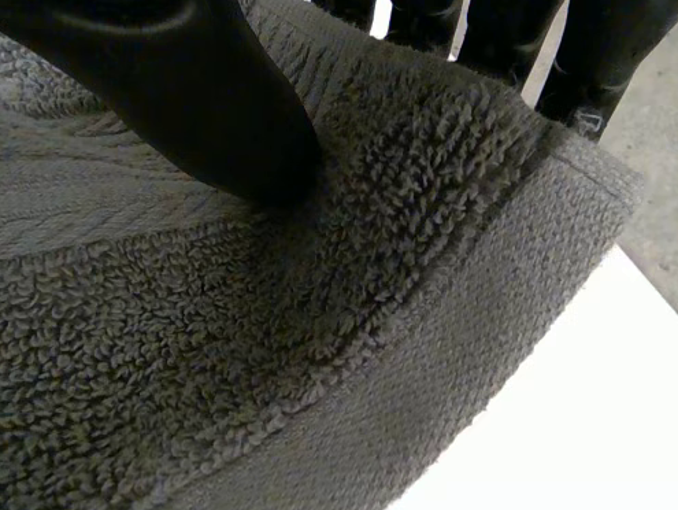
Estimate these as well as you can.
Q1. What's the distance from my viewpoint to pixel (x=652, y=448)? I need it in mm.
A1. 286 mm

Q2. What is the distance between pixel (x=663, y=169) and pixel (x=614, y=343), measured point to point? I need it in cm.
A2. 21.1 cm

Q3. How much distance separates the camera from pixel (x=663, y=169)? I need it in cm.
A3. 46.2 cm

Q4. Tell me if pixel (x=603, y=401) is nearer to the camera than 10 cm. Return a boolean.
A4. false

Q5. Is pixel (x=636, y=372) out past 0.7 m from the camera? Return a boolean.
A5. false

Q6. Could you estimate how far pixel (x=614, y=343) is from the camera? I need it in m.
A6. 0.339 m

